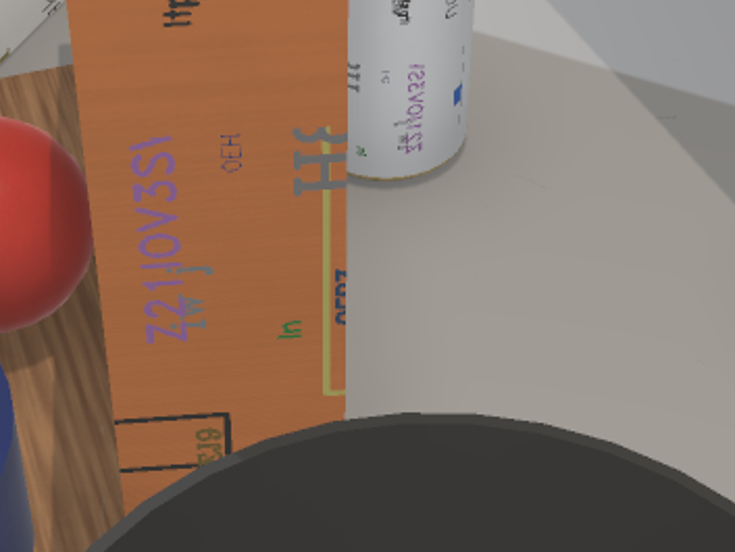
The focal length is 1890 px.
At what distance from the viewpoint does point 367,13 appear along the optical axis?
548mm

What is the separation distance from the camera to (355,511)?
413 millimetres

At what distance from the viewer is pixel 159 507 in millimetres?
380

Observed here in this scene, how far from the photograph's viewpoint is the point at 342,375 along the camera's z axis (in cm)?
44.6

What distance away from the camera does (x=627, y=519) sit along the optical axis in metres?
0.401
